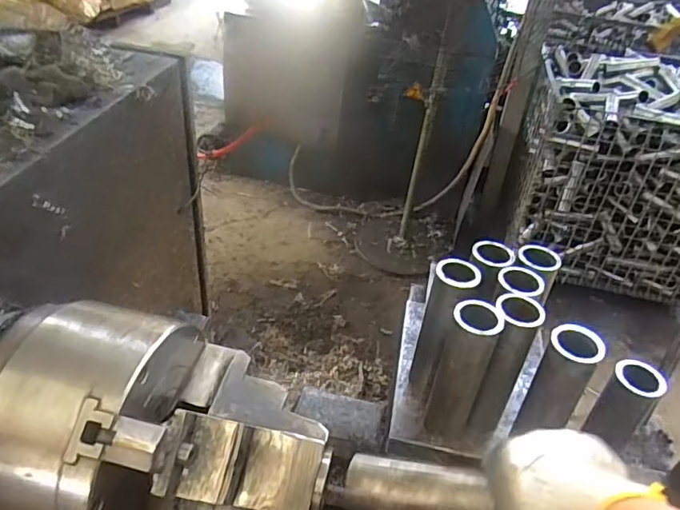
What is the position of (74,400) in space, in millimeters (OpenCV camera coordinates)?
(-193, 105, 393)

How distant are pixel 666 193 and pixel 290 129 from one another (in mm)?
1464

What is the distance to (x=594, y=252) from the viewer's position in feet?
6.44

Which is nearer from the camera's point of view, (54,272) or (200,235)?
(54,272)

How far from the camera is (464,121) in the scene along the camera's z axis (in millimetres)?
2109

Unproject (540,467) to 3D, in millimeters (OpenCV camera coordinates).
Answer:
(138, 146, 373)

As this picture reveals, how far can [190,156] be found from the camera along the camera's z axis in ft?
2.77

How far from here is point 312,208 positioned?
2.47m

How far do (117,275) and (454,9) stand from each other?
1423mm

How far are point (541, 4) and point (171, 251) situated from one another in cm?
155.1

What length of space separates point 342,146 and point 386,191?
0.29 metres

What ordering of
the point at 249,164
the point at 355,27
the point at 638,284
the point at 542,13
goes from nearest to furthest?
1. the point at 542,13
2. the point at 638,284
3. the point at 355,27
4. the point at 249,164

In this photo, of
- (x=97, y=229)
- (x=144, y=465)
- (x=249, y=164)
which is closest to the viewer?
(x=144, y=465)

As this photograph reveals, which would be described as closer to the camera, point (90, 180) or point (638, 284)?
point (90, 180)

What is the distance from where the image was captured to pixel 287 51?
89.82 inches

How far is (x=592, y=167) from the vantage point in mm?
1797

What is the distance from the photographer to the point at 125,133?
64.8cm

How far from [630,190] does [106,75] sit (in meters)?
1.70

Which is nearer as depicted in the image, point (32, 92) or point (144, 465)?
point (144, 465)

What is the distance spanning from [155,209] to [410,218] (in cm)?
170.8

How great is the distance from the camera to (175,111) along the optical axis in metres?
0.77

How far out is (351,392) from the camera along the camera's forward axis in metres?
1.53

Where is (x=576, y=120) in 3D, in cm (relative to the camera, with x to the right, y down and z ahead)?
(75.8, -43.2, 174.1)
